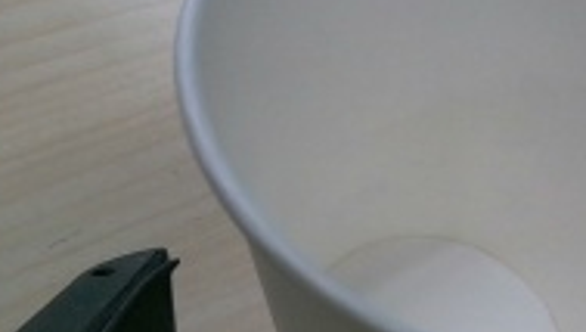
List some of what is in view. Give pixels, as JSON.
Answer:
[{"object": "single paper cup", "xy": [550, 166]}]

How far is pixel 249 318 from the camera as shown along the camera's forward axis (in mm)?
134

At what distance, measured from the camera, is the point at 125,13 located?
192 mm

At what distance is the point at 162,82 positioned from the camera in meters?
0.176

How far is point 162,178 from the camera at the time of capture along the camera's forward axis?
15.6 centimetres

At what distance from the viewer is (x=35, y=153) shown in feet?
0.526

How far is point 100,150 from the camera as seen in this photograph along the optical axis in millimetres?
161

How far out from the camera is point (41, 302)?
136 mm

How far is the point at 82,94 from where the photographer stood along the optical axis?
17.2 cm
